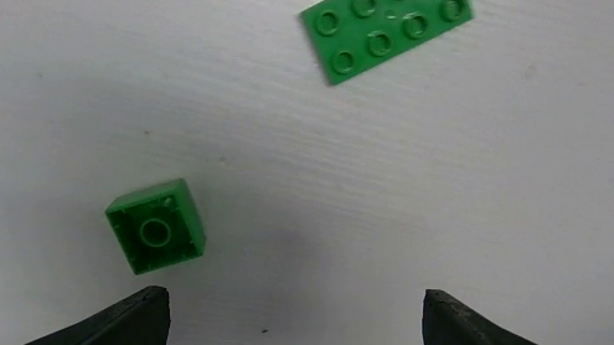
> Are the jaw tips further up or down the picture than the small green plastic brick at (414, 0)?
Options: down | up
down
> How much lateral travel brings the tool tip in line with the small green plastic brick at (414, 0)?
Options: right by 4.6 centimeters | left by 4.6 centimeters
right by 4.6 centimeters
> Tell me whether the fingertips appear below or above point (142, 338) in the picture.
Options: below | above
above
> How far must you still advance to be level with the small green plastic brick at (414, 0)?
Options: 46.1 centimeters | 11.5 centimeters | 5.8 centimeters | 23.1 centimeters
11.5 centimeters
